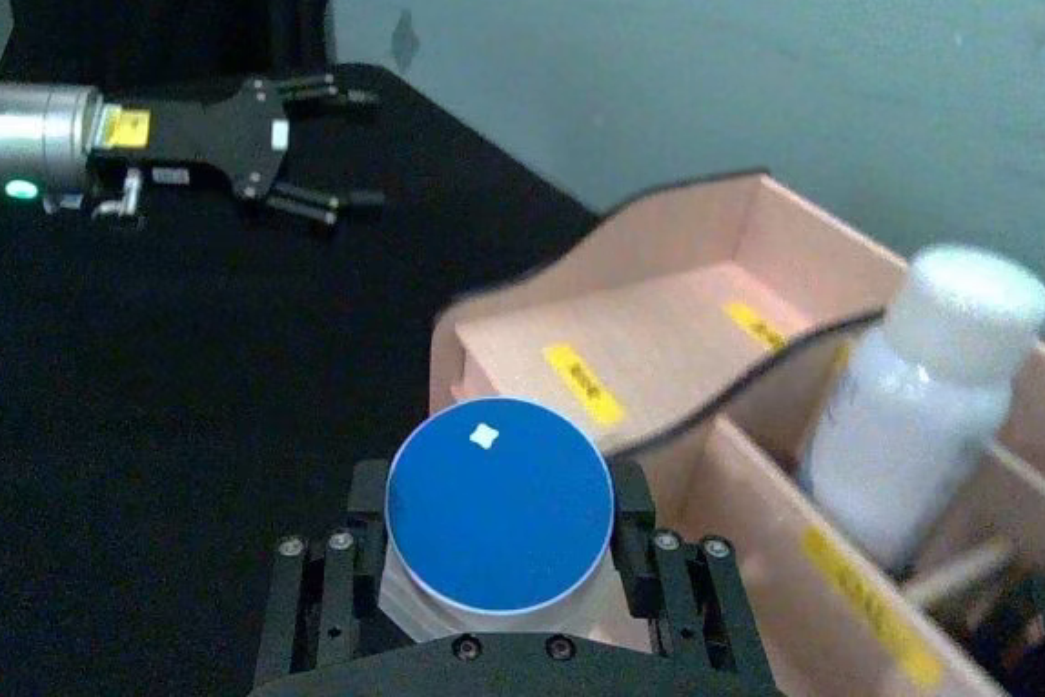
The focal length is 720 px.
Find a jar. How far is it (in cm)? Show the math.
Position in the image: (499, 512)
Edges: (386, 517), (612, 517)
Apparent span = 612 − 386 = 226 px
Real span ≈ 4.5 cm
Depth = focal length × real span / apparent span = 720 × 4.5 / 226 = 14.3 cm
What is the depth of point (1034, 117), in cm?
32.4
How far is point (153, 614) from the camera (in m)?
0.30
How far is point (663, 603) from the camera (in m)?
0.13
